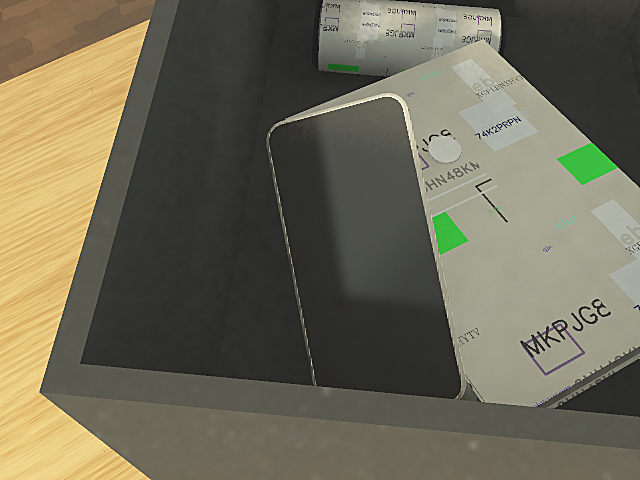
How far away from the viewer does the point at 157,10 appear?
23.0 centimetres

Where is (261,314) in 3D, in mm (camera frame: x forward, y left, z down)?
(409, 36, 46)

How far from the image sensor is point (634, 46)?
517 mm

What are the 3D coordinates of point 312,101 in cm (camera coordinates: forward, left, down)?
(49.1, 0.6, -10.3)

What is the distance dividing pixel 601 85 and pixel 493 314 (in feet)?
0.910

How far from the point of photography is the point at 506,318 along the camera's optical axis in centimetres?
31.6

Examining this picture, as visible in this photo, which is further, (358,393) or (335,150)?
(335,150)

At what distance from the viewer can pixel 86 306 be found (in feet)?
0.579

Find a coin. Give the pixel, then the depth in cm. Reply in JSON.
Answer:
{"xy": [444, 150], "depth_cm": 37.4}

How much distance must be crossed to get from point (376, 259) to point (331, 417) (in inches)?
5.83

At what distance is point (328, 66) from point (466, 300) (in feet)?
0.745

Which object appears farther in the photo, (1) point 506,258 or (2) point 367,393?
(1) point 506,258

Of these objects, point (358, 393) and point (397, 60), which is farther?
point (397, 60)

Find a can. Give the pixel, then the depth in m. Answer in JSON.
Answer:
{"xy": [397, 34], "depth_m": 0.455}

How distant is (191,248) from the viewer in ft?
0.949

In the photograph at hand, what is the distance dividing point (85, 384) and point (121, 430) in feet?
0.125

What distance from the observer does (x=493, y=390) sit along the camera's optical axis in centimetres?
29.6

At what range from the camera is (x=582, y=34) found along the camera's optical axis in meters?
0.531

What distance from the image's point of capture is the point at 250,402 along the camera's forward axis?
165 mm
